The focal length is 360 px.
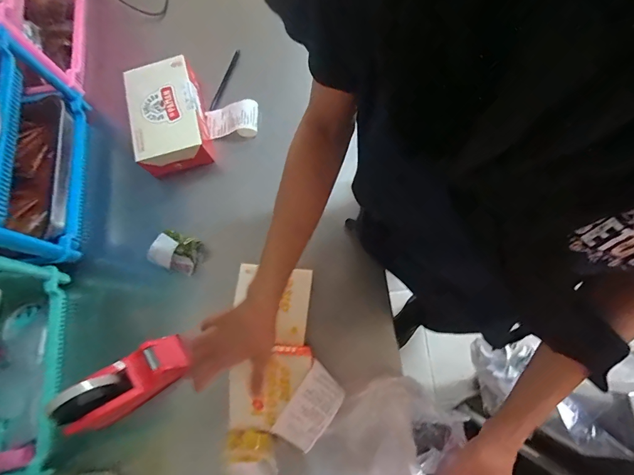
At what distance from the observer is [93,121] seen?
67.8cm

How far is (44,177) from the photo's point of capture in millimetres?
641

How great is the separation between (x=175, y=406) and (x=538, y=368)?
0.60m

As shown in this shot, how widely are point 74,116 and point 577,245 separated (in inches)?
28.92

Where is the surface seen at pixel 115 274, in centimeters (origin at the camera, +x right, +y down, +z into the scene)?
(-38.1, 7.0, 71.6)

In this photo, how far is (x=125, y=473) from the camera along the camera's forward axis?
22.64 inches

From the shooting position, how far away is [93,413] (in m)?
0.49

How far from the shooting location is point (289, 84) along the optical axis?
0.82 metres

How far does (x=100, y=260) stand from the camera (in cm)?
68.7

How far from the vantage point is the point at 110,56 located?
83.8cm

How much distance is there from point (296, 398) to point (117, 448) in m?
0.34

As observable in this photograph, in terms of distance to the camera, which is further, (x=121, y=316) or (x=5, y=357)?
(x=121, y=316)

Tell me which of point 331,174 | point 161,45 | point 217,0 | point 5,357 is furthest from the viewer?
point 217,0

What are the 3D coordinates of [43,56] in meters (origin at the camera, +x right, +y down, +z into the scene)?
(-0.434, -0.289, 0.607)

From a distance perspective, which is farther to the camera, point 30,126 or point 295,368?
point 30,126

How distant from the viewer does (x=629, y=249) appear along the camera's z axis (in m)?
0.20

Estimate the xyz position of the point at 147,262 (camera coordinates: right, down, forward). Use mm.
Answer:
(-362, 55, 807)

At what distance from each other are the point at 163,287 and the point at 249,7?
91.6cm

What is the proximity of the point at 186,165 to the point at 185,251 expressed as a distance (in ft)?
0.52

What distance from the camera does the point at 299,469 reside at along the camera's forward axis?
1.573 ft

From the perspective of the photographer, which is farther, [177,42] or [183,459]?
[177,42]

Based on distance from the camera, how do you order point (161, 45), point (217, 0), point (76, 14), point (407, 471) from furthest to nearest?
point (217, 0)
point (161, 45)
point (76, 14)
point (407, 471)

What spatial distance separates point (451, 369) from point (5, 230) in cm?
125.7
